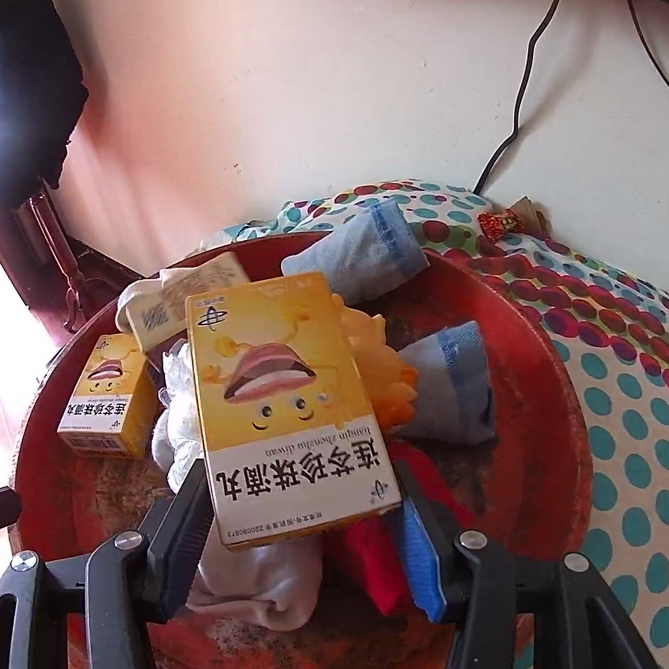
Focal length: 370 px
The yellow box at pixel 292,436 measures 5 cm across.
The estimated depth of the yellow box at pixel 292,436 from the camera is 10 cm.
